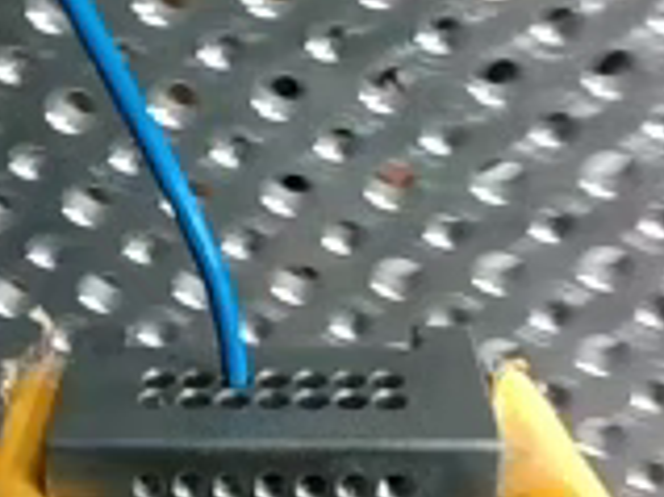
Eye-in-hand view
The black connector at [273, 461] is at a depth of 112mm.
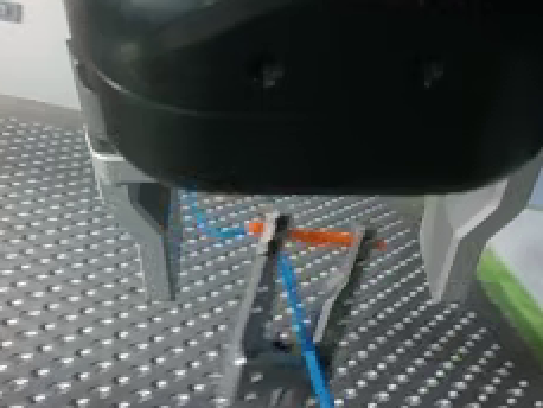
The forked clip at [254, 314] is at a depth of 201mm.
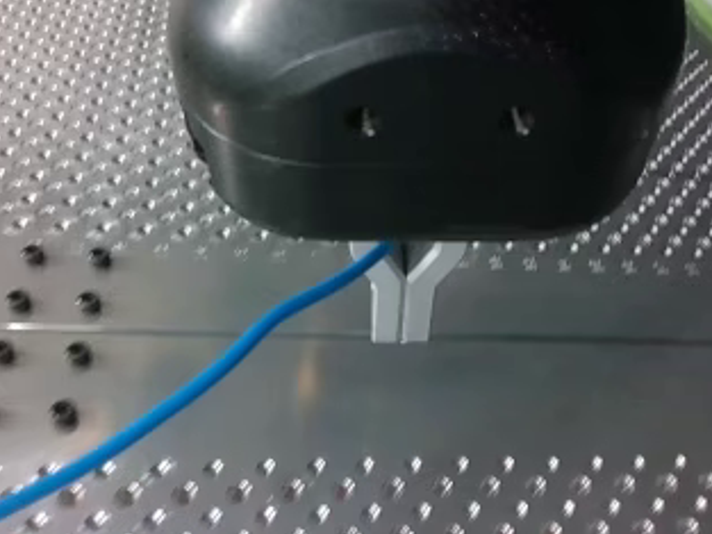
Pixel [101, 296] is at a depth of 322mm.
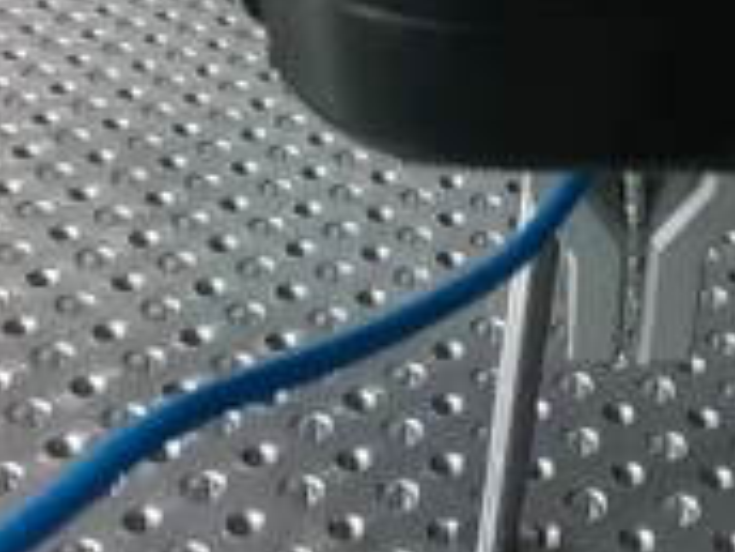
Pixel [651, 477] is at a depth of 280mm.
